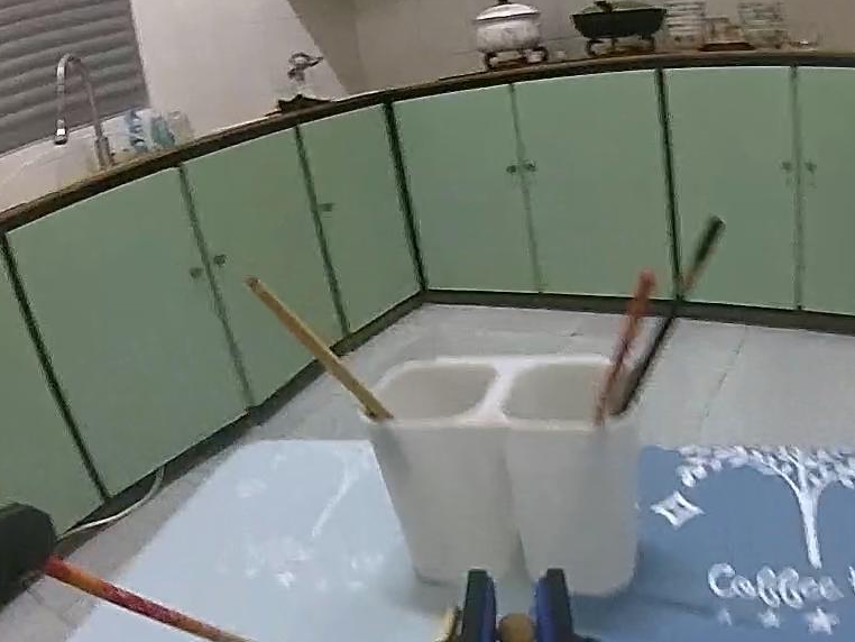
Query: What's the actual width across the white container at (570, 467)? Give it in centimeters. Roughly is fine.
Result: Approx. 7 centimeters.
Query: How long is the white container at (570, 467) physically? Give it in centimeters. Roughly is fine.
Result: Approx. 14 centimeters.
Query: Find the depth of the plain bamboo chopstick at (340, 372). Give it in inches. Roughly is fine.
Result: Approx. 14 inches.
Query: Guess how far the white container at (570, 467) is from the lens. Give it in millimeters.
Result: Approx. 348 millimeters.
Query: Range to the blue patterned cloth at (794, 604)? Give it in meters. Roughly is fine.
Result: Approx. 0.36 meters.
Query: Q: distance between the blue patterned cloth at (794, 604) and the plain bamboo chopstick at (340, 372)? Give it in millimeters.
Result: Approx. 283 millimeters.
